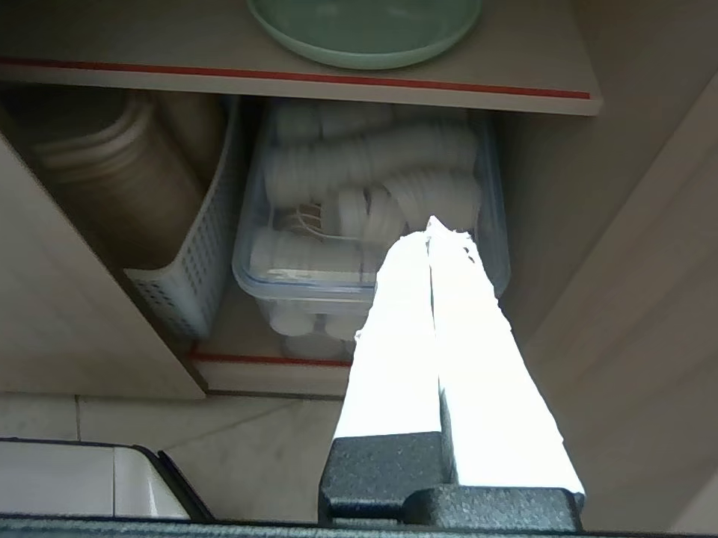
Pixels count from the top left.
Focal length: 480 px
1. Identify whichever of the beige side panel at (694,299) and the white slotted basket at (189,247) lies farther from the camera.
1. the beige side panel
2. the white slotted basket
2. the white slotted basket
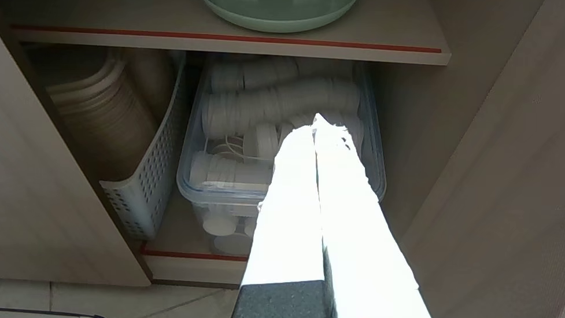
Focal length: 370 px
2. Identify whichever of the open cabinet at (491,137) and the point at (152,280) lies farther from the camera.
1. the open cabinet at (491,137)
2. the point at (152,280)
2. the point at (152,280)
